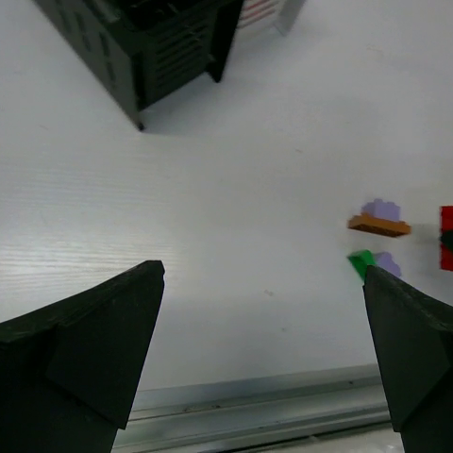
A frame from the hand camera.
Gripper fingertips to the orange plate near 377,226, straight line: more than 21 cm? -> yes
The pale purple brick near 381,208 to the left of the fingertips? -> no
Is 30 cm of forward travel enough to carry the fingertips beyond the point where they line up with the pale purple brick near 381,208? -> yes
